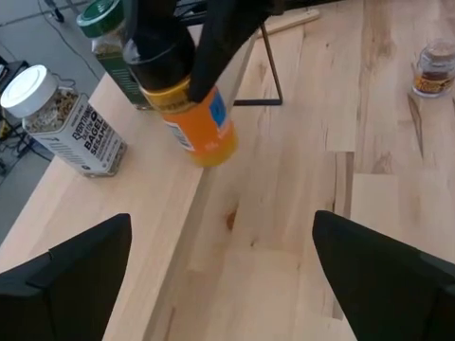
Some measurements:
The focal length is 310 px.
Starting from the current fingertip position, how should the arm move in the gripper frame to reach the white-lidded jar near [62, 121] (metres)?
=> 0.119 m to the left, 0.011 m up and 0.145 m forward
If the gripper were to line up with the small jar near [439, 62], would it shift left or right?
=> Right
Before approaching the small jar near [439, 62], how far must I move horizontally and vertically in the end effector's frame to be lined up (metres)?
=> 0.260 m to the right and 0.057 m up
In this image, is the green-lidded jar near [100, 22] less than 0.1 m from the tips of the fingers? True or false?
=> False
